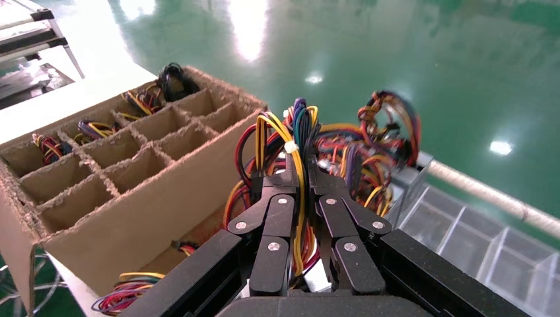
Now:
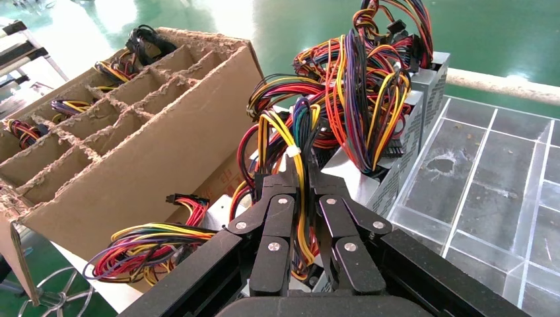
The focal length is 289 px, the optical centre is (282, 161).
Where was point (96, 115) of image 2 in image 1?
[116, 141]
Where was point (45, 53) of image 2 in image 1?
[65, 43]
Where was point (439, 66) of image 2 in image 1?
[421, 168]
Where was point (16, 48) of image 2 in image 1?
[39, 34]
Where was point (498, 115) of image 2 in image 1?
[465, 212]
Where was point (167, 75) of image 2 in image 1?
[187, 117]
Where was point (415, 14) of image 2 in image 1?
[409, 124]
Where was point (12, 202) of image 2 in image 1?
[34, 222]
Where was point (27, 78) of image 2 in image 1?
[38, 57]
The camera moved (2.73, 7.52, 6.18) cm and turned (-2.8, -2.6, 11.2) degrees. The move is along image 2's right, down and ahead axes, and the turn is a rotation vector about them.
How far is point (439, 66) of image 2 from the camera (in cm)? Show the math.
In image 1: (421, 168)
Lens distortion: small
With the camera's turn undone = (421, 168) rotated by (2.8, 2.6, -11.2) degrees = (435, 125)
Parallax in y = 125 − 66 = 59 px
Pixels from centre = 125 − 161 = -36 px
Depth = (focal length × move down − pixels from centre × move ahead) ÷ parallax = (289 × 7.52 − (-36) × 6.18) ÷ 59 = (2173.28 − (-222.48)) ÷ 59 = 2395.76 ÷ 59 = 40.6 cm
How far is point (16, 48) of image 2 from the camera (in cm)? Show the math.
In image 1: (39, 34)
Lens distortion: small
With the camera's turn undone = (39, 34) rotated by (2.8, 2.6, -11.2) degrees = (36, 70)
Parallax in y = 70 − 48 = 22 px
Pixels from centre = 70 − 161 = -91 px
Depth = (focal length × move down − pixels from centre × move ahead) ÷ parallax = (289 × 7.52 − (-91) × 6.18) ÷ 22 = (2173.28 − (-562.38)) ÷ 22 = 2735.66 ÷ 22 = 124.3 cm
